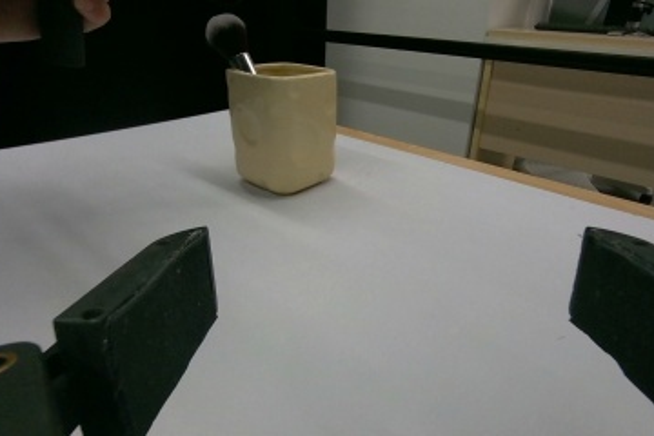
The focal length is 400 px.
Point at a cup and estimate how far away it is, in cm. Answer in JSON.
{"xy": [282, 97], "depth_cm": 33.4}
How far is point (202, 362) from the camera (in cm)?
20.1
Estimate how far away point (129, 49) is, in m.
0.958
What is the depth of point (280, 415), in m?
0.177
